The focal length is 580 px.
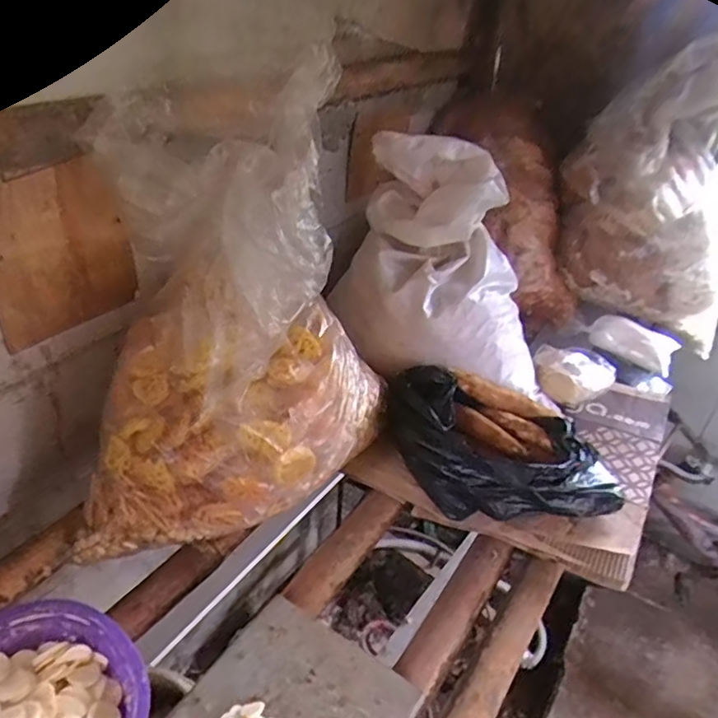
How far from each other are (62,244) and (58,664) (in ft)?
1.61

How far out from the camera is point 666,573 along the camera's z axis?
1794 millimetres

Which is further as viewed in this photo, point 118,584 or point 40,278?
point 118,584

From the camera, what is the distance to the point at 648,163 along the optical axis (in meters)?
1.18

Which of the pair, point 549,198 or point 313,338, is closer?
point 313,338

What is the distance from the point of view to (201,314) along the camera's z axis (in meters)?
0.69

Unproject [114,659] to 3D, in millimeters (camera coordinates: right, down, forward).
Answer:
(-254, 312, 602)

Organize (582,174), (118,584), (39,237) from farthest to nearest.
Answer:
1. (582,174)
2. (118,584)
3. (39,237)

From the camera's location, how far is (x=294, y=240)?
1.999 ft

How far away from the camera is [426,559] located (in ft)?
4.76

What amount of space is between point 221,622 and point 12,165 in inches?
50.81

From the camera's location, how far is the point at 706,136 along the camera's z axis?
3.843 ft

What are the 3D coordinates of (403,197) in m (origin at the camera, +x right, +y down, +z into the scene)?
(0.077, -0.283, 1.012)

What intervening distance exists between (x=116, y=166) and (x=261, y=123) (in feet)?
0.57

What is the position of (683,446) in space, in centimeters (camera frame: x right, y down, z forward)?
(89.4, 24.1, 159.1)

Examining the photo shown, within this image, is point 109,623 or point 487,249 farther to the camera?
point 487,249

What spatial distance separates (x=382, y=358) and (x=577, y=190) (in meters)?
0.63

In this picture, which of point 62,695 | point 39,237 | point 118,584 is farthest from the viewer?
point 118,584

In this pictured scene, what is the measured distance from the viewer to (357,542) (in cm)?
79.0

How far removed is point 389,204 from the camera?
1015mm

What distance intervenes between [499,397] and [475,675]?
1.427 ft

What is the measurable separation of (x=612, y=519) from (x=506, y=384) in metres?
0.27

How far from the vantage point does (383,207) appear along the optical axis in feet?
3.34
